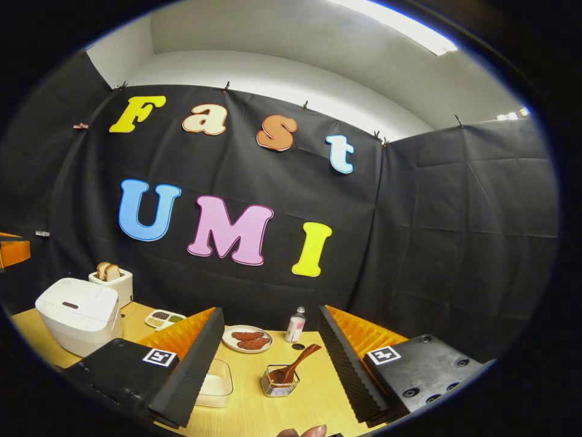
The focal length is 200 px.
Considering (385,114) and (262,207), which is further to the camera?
(385,114)

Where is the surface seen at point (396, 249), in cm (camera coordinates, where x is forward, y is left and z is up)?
(94.2, -58.2, -18.4)

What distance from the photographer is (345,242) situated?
3.423 feet

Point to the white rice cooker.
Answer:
[79,315]

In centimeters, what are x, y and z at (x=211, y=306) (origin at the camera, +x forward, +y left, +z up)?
(77.1, 36.4, -47.1)

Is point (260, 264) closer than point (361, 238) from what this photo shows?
Yes

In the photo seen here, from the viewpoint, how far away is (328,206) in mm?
1035

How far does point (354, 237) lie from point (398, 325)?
2.000 feet

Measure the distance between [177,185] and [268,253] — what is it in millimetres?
551

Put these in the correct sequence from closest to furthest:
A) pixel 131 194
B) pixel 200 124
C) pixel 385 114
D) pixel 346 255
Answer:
pixel 131 194 < pixel 200 124 < pixel 346 255 < pixel 385 114

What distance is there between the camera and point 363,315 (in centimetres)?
90.2

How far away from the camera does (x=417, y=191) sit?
960mm

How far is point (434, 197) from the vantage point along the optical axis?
846 millimetres

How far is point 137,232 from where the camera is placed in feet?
2.199

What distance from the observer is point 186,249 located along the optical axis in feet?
2.494

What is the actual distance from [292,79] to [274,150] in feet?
2.772

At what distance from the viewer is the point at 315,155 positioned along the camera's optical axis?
106.4 cm

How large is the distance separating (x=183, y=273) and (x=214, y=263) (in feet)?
0.516
